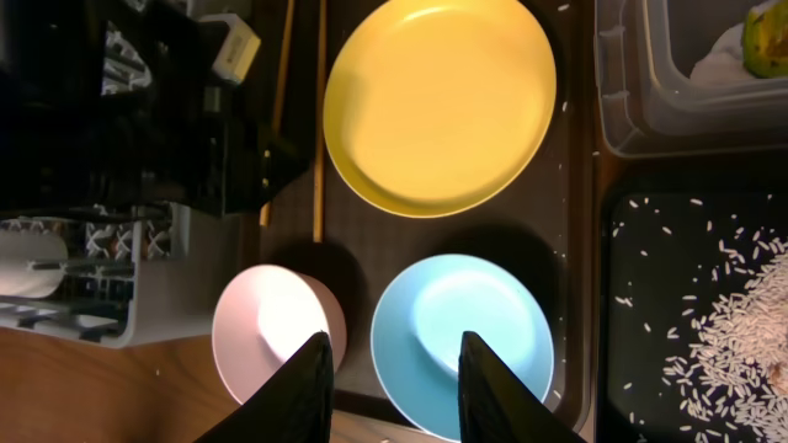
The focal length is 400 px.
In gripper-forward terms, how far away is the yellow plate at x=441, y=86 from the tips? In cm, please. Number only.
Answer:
26.6
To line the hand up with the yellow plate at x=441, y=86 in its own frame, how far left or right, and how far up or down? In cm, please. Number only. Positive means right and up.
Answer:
[3.9, 3.5]
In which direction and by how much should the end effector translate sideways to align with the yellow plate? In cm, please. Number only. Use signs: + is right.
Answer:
3.9
